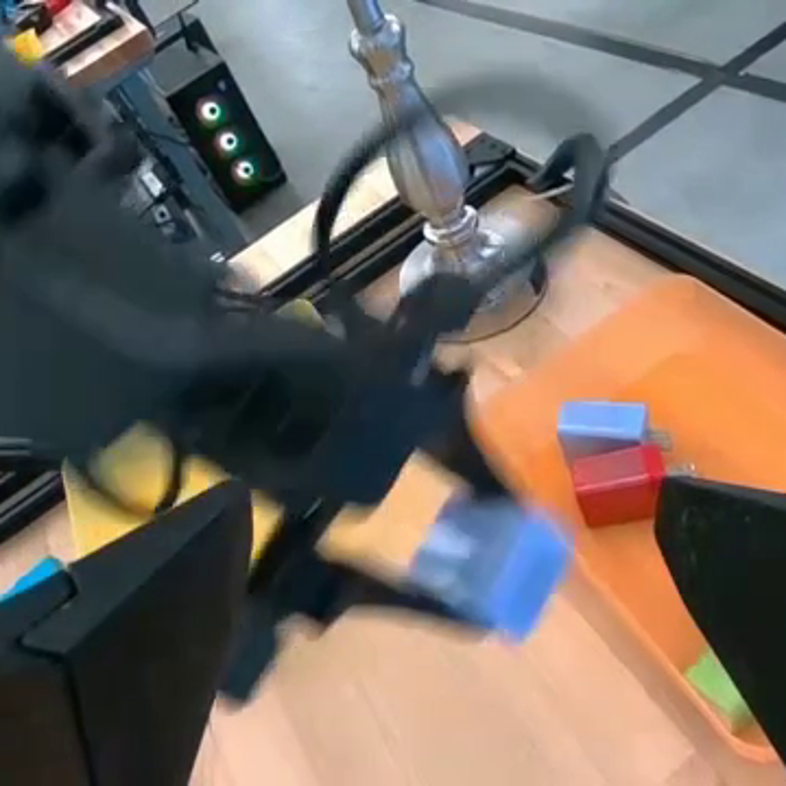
- the red block seen at [618, 481] physical width (cm): 5.2
- the lavender block seen at [601, 426] distance from viewpoint (cm): 45.5
- the red block seen at [618, 481] camera depth (cm): 42.8
